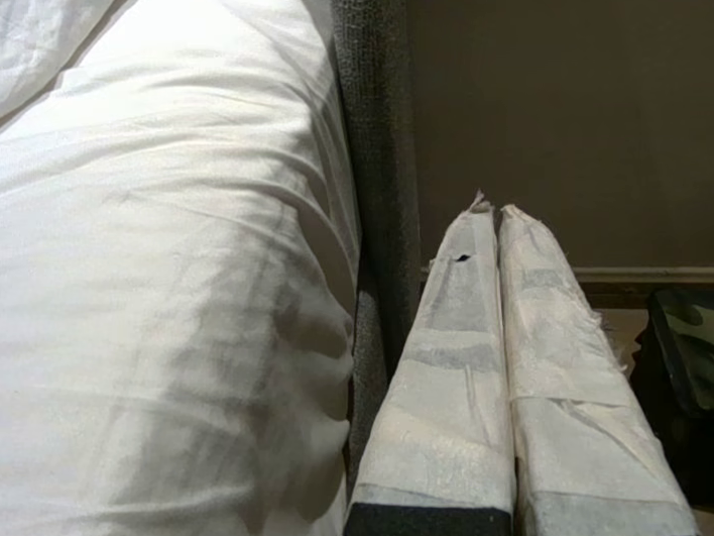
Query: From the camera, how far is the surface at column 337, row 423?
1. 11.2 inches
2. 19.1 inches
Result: 2.
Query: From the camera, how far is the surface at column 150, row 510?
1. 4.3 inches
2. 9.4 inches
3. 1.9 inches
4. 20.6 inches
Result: 2.
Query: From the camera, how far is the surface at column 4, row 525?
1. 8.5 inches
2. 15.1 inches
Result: 1.
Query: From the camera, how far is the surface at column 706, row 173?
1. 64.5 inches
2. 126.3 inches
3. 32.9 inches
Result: 3.
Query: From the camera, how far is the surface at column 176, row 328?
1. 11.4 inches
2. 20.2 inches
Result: 1.
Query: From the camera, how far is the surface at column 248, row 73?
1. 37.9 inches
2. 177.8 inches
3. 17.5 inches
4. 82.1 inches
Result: 3.
